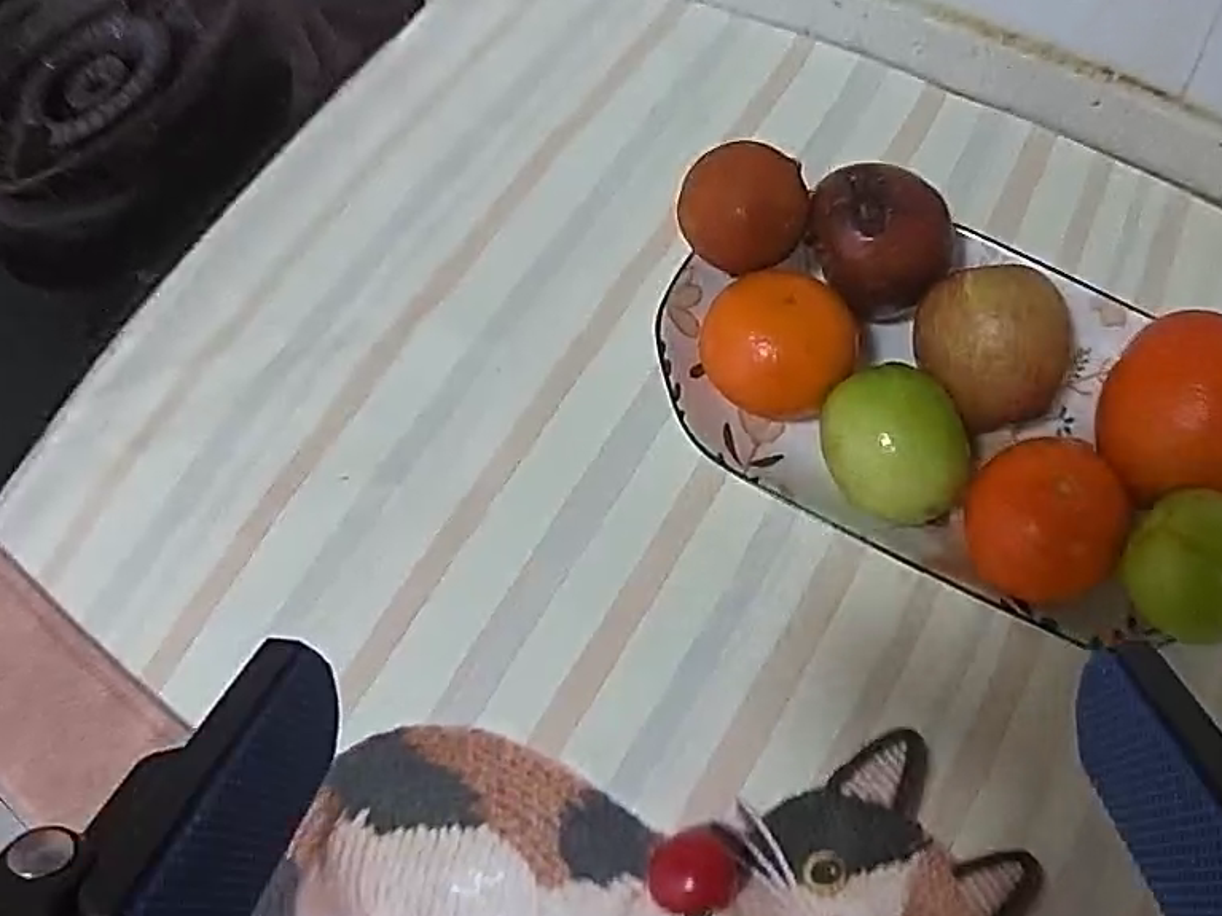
the green apple at 894,440 width (real): 5.2 centimetres.
the dull brown-orange fruit at 743,203_width: 5.2 centimetres.
measured distance the small red tomato at 690,872 to the dull brown-orange fruit at 743,203: 25.2 centimetres.
